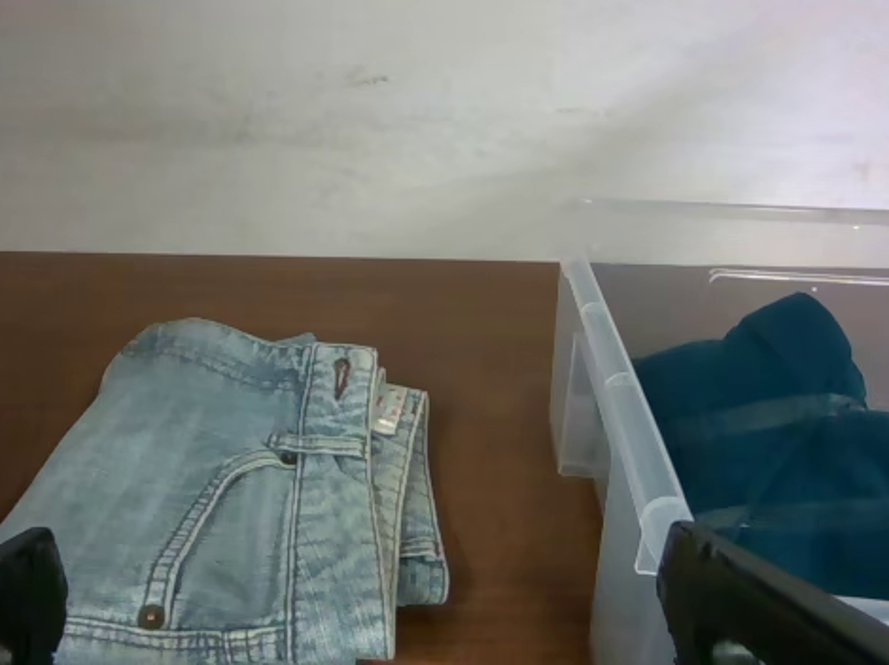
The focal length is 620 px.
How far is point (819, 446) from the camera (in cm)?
25.2
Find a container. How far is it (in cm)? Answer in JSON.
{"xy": [636, 308], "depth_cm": 37.4}
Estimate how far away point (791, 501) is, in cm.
23.7
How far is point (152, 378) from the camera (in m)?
0.36
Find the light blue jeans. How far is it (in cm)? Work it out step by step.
Pixel: (224, 494)
Edge pixels: (23, 497), (432, 497)
Apparent span = 432 - 23 = 409 px
Physical span ≈ 19.7 cm
Depth = focal length · physical span / apparent span = 620 · 19.7 / 409 = 29.9 cm
